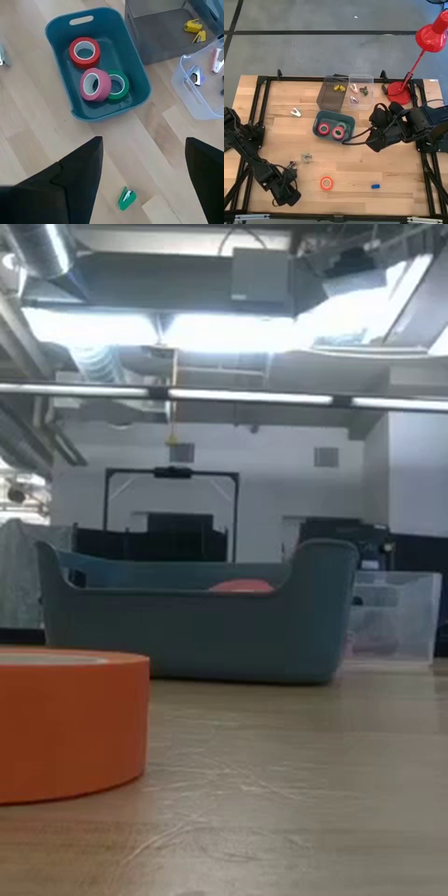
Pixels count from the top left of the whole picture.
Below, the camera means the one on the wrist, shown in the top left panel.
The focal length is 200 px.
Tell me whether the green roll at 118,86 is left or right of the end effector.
left
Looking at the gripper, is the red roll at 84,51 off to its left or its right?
left
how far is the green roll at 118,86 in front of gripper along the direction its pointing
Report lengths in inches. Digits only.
12.7
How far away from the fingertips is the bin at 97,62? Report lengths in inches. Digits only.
13.7
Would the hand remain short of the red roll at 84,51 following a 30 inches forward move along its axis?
No.
